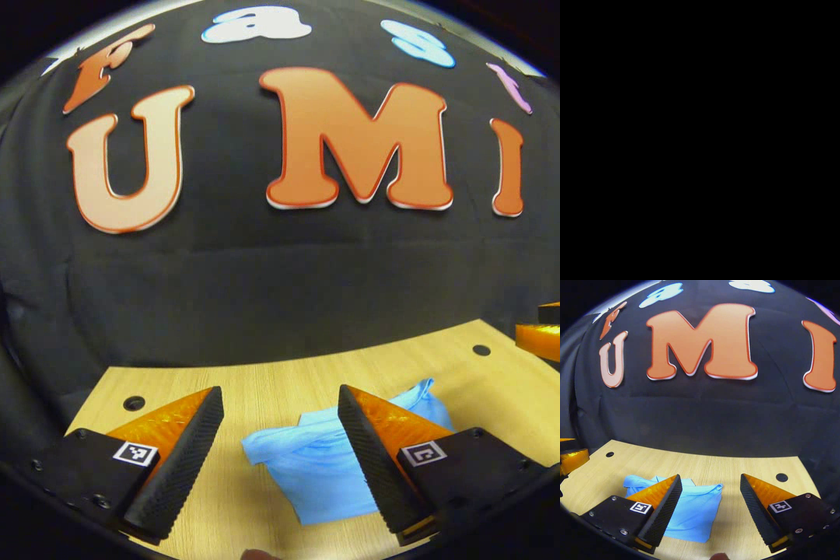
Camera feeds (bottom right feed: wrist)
### Need the closer of the surface at 633,367 and the folded shirt near 692,509 to the camera.
the folded shirt near 692,509

### Estimate depth: the surface at 663,477.
about 410 mm

### Going by depth from the camera, is the surface at 791,462 the nearer one relative to the surface at 714,381? (Y/N)
N

### From the camera's point of view, how much farther is the surface at 776,435 than the surface at 693,364?
about 54 mm

### So how far away from us is the surface at 789,458 in this picture?
about 426 mm

### need distance the surface at 693,364 to the surface at 714,381
about 84 mm

